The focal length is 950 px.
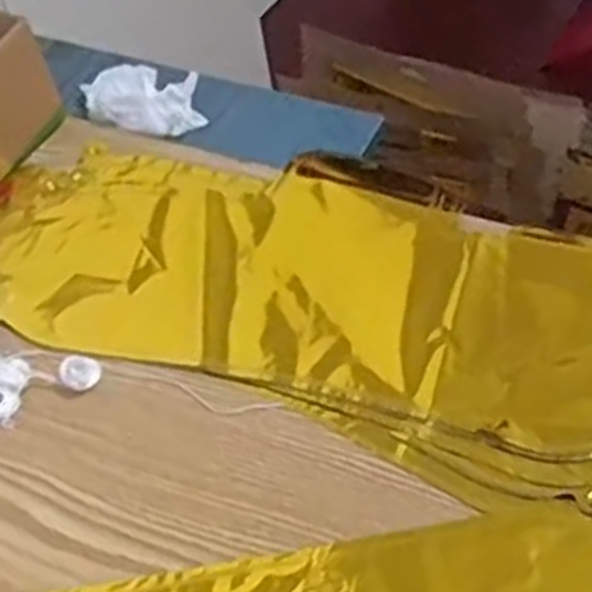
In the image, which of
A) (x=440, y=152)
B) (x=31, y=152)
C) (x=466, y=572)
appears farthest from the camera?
(x=440, y=152)

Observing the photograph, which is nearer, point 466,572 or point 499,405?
point 466,572

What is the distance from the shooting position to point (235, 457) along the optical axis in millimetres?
450

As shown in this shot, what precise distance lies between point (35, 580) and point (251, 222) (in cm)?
22.5

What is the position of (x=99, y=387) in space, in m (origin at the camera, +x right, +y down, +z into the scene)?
(-0.097, 0.046, 0.484)

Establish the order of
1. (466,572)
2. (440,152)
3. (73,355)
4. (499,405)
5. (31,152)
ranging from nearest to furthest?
(466,572), (499,405), (73,355), (31,152), (440,152)

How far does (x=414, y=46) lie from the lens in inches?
95.42

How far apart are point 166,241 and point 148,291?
34 mm

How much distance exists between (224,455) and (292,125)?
0.266m

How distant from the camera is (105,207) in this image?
56.1 cm

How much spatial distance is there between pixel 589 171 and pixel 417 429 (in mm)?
404

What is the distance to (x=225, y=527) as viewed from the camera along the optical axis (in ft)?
1.398

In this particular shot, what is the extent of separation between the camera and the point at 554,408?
1.435 feet

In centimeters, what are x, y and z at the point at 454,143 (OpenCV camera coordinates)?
(12.4, -11.9, 74.6)

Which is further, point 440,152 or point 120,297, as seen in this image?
point 440,152

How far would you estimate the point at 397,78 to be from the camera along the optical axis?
0.768 meters

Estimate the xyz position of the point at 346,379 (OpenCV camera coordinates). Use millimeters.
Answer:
(25, 41, 466)

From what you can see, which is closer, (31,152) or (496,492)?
(496,492)

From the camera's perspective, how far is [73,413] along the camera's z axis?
47.8 cm

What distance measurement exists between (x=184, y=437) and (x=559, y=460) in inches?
6.99

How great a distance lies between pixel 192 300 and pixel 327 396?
0.318ft

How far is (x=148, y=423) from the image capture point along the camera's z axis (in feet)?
1.539

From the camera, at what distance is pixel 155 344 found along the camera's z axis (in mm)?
501
